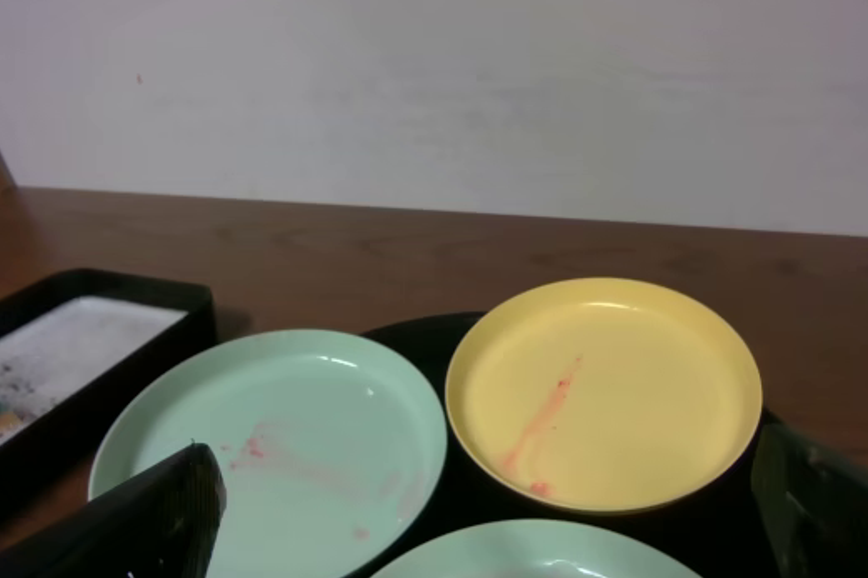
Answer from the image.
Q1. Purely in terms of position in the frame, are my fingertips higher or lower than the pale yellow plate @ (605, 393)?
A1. lower

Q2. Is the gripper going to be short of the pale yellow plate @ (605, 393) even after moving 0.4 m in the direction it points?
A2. no

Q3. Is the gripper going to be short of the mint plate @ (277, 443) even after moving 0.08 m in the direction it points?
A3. yes

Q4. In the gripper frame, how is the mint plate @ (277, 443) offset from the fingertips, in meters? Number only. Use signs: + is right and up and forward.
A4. (-0.116, -0.148, +0.178)

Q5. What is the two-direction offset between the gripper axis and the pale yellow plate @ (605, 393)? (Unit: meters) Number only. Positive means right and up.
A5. (+0.081, -0.129)

